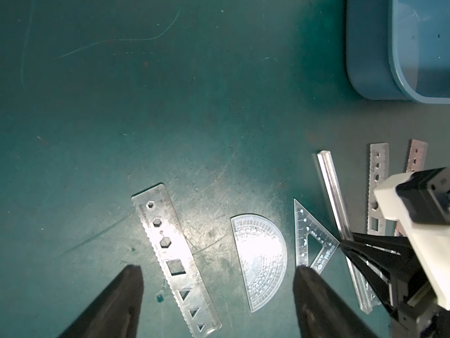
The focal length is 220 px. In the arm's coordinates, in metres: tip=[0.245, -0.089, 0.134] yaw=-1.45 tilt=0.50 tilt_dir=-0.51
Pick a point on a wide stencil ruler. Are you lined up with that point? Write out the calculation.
Wide stencil ruler: pixel (154, 207)
Going straight down, the gripper lands at: (179, 200)
Offset right in the image ≈ -0.024 m
Offset up in the image ≈ -0.004 m
Image right, in the arm's axes = (cos(yaw), sin(yaw)) = (cos(-1.45), sin(-1.45)) = (0.121, -0.993)
Image up, in the arm's axes = (-sin(yaw), cos(yaw)) = (0.993, 0.121)
Move = offset right × image right + offset up × image up = -0.024 × (0.121, -0.993) + (-0.004) × (0.993, 0.121) = (-0.007, 0.023) m
Goal = tip + move = (0.245, -0.089) + (-0.007, 0.023) = (0.238, -0.066) m
Distance to move = √((-0.007)² + 0.023²) = 0.024 m
Lined up (within 0.02 m)? 0.024 ≥ 0.02, so no
